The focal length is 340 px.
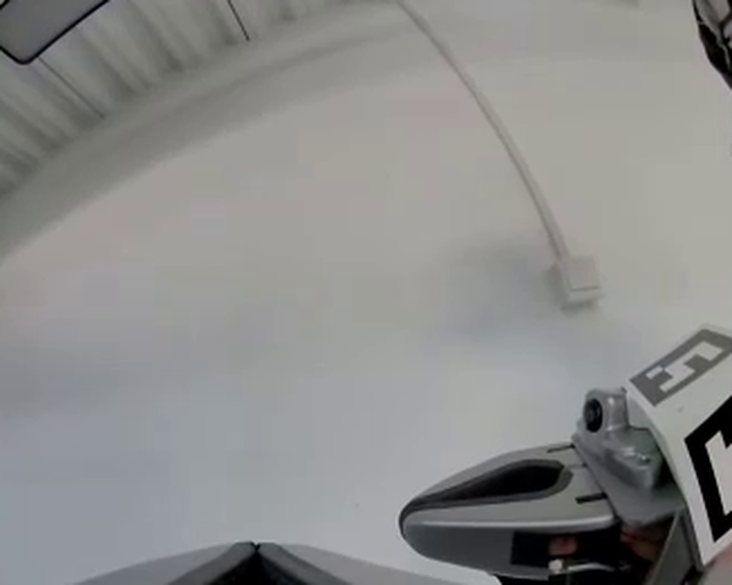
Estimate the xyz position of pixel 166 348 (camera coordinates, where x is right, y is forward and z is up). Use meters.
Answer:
(-0.497, 0.744, -0.127)

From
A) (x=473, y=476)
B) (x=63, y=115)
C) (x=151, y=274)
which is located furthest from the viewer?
(x=63, y=115)

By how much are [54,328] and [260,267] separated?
0.780 m

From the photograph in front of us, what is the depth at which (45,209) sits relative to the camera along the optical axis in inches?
40.86

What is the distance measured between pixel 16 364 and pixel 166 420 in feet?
2.604

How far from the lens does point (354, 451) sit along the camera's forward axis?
24.67 inches

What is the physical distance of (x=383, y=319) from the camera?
2.363 feet

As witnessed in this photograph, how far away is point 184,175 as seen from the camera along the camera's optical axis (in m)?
0.943

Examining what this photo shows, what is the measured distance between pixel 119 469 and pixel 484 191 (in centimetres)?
113.6

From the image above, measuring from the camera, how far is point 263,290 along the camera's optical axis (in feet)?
2.531

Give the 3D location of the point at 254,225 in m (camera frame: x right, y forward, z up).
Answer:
(-0.274, 0.841, 0.179)

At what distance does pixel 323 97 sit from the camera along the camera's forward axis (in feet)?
3.207

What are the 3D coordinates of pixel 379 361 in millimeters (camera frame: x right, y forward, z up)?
(30, 689, -138)

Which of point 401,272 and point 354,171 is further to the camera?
point 354,171

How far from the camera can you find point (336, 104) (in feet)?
3.147

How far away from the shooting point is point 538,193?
0.793 metres

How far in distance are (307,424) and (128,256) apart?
74.4cm

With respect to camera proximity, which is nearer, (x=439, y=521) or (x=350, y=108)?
(x=439, y=521)

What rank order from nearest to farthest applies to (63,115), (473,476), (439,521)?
(439,521) → (473,476) → (63,115)

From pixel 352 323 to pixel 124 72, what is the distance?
1357mm

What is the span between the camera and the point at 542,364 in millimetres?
662

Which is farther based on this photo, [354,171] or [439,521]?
[354,171]

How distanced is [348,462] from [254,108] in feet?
3.413
